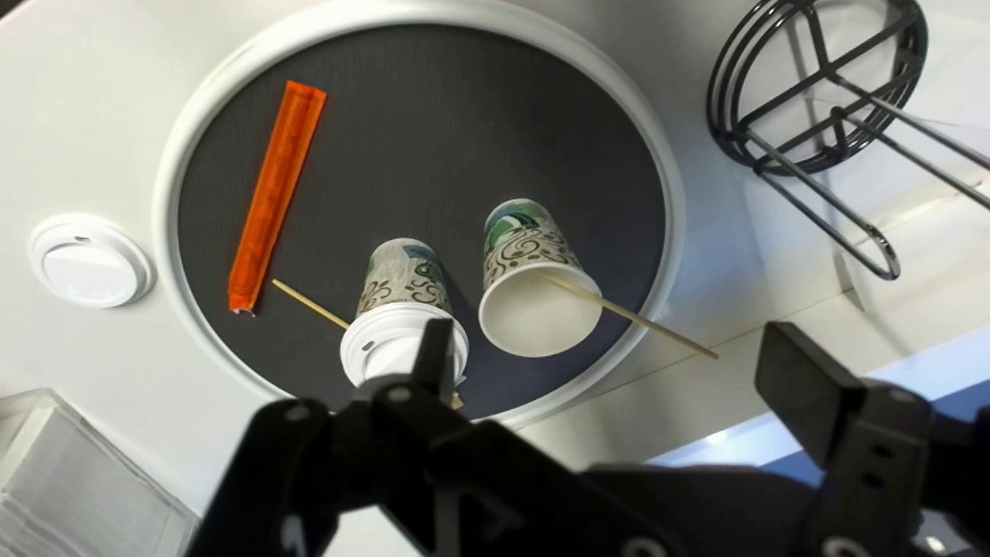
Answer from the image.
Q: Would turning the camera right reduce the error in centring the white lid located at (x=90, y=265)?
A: No.
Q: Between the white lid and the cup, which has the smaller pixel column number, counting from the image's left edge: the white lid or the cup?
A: The white lid.
